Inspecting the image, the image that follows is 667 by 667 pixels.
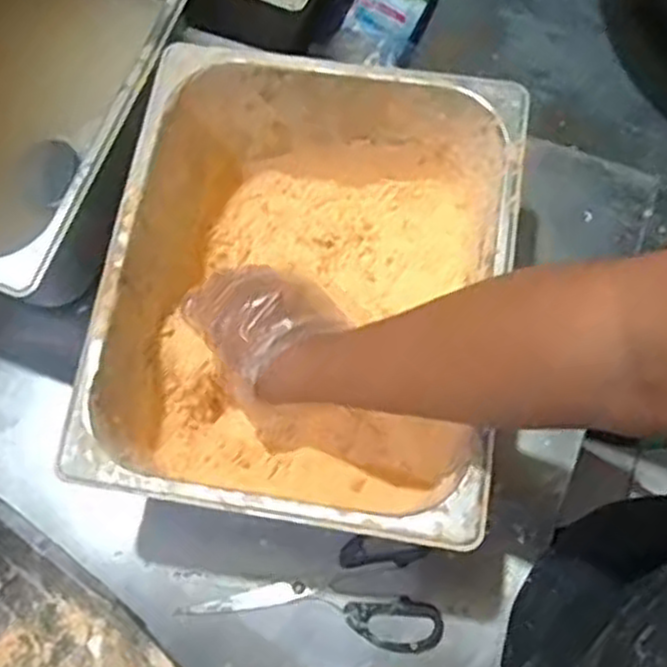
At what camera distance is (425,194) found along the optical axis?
0.68 m

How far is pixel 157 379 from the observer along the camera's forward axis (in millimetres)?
603

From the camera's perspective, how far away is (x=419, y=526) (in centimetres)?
47.2

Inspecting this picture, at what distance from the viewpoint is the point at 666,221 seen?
902 mm

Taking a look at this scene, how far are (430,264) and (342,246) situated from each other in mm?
76

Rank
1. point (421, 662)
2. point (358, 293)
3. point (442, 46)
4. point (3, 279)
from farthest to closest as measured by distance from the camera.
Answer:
1. point (442, 46)
2. point (358, 293)
3. point (421, 662)
4. point (3, 279)

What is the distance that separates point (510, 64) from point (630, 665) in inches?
31.46

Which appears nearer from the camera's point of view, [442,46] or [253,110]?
[253,110]

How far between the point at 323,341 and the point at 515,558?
23.9cm

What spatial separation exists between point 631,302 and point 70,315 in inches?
18.79

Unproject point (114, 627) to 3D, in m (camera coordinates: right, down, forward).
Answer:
(-0.153, 0.206, 0.550)

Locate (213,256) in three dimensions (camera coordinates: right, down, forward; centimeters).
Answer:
(-10.1, -6.5, 67.1)

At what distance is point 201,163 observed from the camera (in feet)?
2.10

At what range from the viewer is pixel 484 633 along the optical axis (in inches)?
23.07

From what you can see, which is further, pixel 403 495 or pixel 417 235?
pixel 417 235

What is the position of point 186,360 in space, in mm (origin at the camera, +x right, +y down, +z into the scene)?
(-111, 20, 598)

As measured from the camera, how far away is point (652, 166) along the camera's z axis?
940mm

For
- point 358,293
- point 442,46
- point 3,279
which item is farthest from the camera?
point 442,46

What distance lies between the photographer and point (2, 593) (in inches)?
23.19

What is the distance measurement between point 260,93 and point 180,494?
0.30m

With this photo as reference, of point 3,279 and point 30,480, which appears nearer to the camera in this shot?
point 3,279

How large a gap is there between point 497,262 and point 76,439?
0.964 ft

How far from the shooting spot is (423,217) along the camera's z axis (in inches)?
26.58
